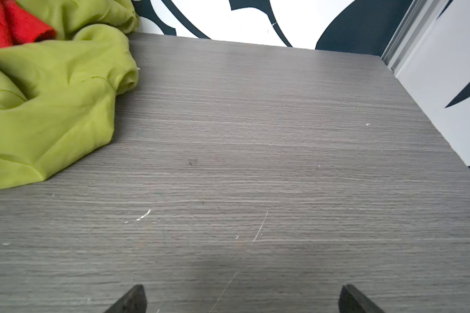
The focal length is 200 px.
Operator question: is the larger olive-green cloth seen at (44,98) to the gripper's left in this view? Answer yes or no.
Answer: Yes.
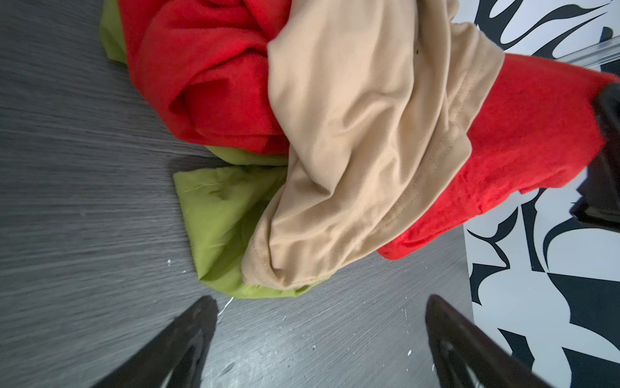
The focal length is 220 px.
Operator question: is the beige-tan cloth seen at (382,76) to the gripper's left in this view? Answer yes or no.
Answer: No.
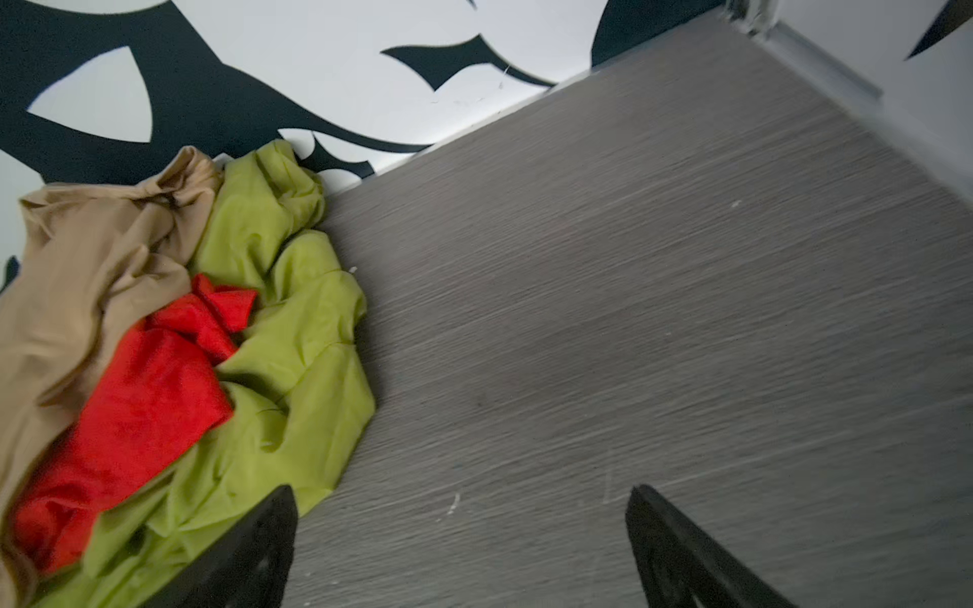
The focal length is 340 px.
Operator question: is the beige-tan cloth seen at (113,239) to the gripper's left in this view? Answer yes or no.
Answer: Yes.
